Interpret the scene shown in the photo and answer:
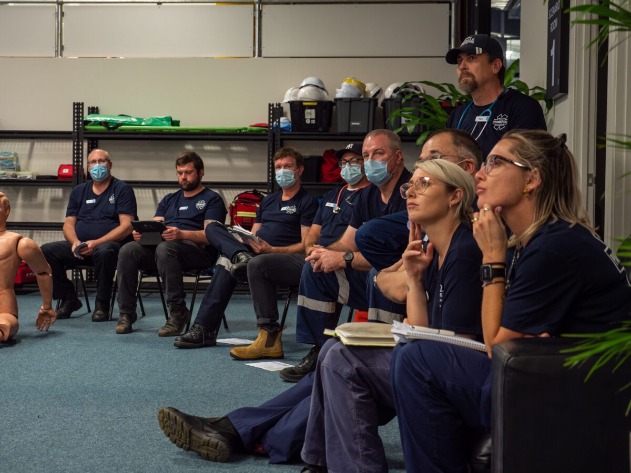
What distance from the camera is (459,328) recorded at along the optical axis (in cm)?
170

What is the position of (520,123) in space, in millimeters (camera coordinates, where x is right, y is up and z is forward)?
(962, 531, 3129)

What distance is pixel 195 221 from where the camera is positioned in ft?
17.2

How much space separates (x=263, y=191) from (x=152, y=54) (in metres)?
1.97

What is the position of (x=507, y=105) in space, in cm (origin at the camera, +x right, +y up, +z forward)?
(92, 63, 321)

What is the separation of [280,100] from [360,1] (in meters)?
1.38

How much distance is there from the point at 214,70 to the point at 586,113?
481 cm

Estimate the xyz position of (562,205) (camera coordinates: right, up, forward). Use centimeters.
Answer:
(59, 7, 159)

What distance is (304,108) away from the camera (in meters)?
6.65

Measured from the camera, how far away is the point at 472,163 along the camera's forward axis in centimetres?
254

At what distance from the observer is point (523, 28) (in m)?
4.53

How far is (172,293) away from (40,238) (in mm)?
3310

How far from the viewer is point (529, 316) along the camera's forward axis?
1.46 m

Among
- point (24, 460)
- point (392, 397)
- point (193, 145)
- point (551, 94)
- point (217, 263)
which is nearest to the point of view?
point (392, 397)

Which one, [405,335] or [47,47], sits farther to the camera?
[47,47]

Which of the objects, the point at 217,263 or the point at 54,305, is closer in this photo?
the point at 217,263

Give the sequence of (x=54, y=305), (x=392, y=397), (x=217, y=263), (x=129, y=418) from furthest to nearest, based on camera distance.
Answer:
(x=54, y=305) > (x=217, y=263) > (x=129, y=418) > (x=392, y=397)

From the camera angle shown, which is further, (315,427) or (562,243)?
(315,427)

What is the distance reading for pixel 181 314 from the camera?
186 inches

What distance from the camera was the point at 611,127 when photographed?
110 inches

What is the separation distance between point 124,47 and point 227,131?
1657 millimetres

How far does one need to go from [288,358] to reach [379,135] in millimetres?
1418

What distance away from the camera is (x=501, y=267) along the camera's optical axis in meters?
1.61
